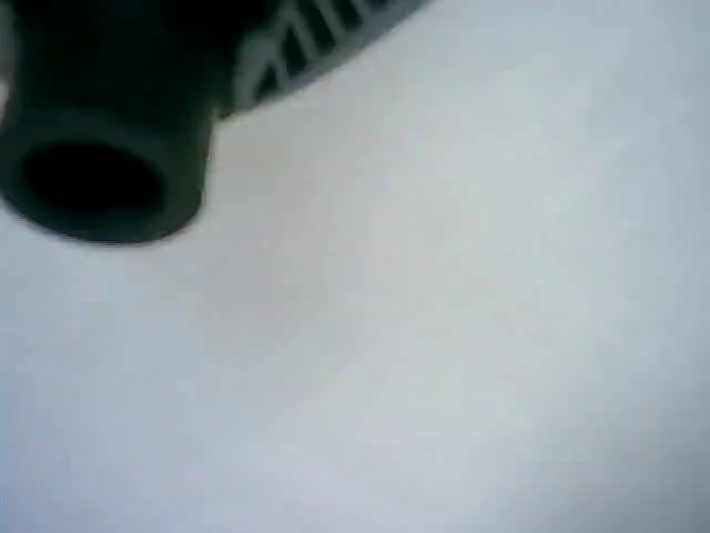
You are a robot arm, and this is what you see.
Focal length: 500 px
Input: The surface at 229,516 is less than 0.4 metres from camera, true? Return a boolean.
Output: True
